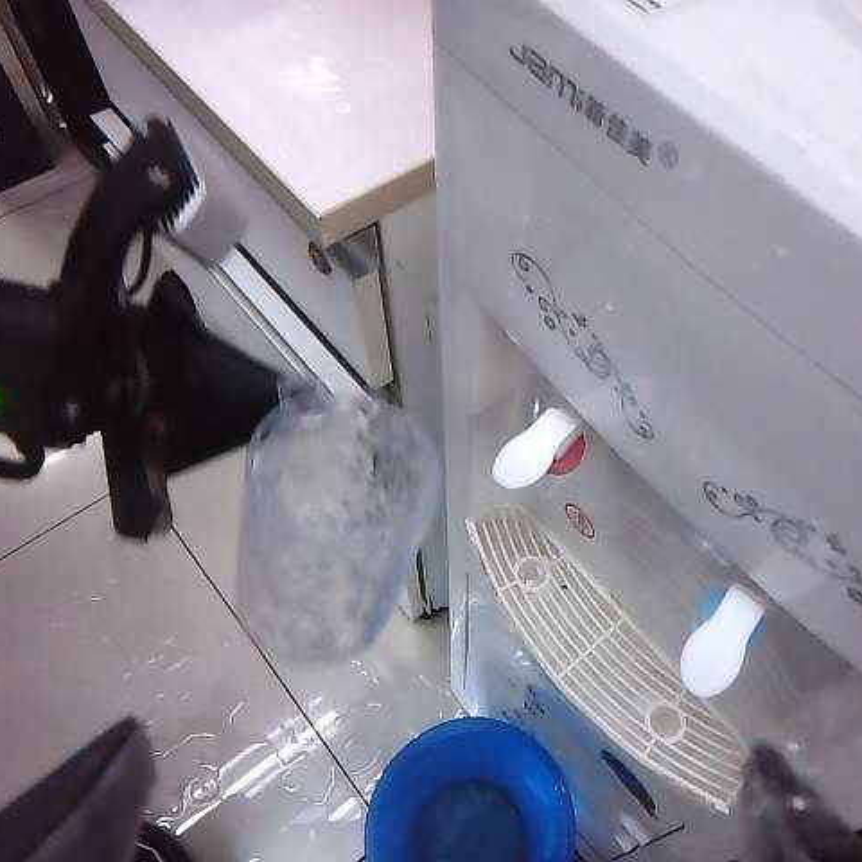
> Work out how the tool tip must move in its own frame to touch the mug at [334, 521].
left by 6.5 cm, down by 11.1 cm, forward by 18.3 cm
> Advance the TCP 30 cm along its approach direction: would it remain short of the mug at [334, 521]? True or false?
false
